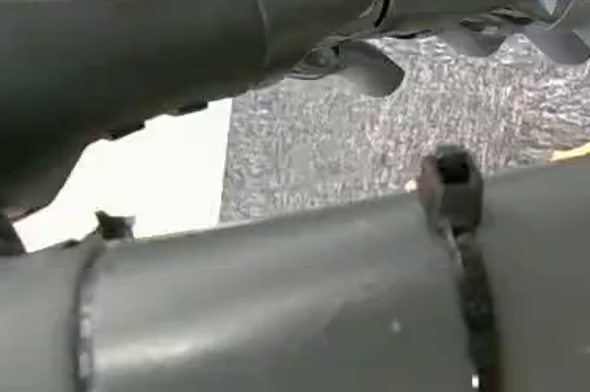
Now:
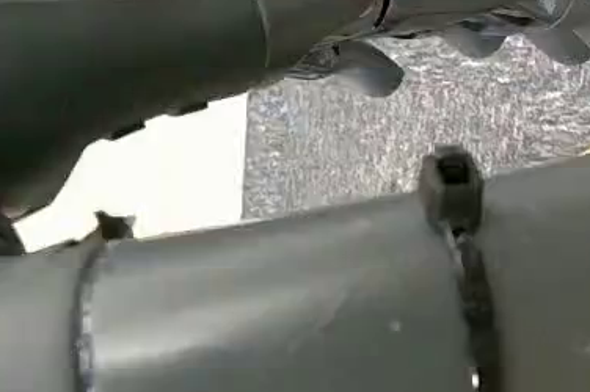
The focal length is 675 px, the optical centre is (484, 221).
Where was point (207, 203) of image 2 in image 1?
[189, 157]
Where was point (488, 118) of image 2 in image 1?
[487, 99]
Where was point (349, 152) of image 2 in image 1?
[340, 119]
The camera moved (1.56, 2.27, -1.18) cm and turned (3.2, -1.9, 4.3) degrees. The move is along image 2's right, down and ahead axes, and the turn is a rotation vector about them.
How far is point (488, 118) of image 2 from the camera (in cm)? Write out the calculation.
Same point in image 1: (487, 99)
Lens distortion: small
Without the rotation = (487, 99) rotated by (-3.2, 1.9, -4.3) degrees = (502, 137)
Disparity in y = 137 − 118 = 19 px
Pixels from centre = 137 − 221 = -84 px
Depth = (focal length × move down − pixels from centre × move ahead) / disparity = (675 × 2.27 − (-84) × (-1.18)) / 19 = (1532.25 − 99.12) / 19 = 1433.13 / 19 = 75.4 cm
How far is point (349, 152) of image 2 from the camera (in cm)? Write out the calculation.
Same point in image 1: (340, 119)
Lens distortion: small
Without the rotation = (340, 119) rotated by (-3.2, 1.9, -4.3) degrees = (358, 168)
Disparity in y = 168 − 152 = 16 px
Pixels from centre = 168 − 221 = -53 px
Depth = (focal length × move down − pixels from centre × move ahead) / disparity = (675 × 2.27 − (-53) × (-1.18)) / 16 = (1532.25 − 62.54) / 16 = 1469.71 / 16 = 91.9 cm
